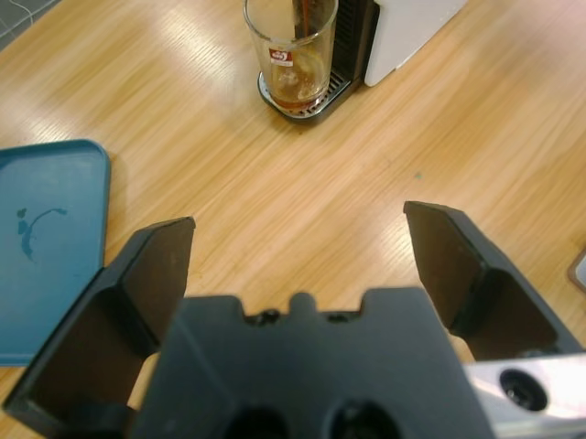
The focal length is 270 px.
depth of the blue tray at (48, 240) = 29.2 cm
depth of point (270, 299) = 26.9 cm
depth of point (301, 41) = 20.4 cm
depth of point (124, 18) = 34.4 cm
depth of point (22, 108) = 32.6 cm
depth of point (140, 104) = 31.8 cm
